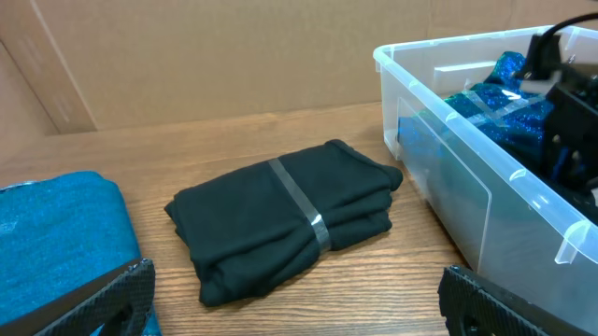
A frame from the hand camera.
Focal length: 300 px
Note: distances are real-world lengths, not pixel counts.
Measured point to point, pixel 358,134 and pixel 407,14 are 24 centimeters apart.
Measured point to point, pixel 555,43 and pixel 458,301 are 30 centimeters apart.
Measured point to point, pixel 249,179 and pixel 361,175 are 13 centimeters apart.
Pixel 407,14 sits 53 centimeters from the camera.
The camera depth at pixel 458,301 is 9 centimeters.
Seen from the camera, pixel 49,148 lies further off than pixel 555,43 by about 32 centimeters.
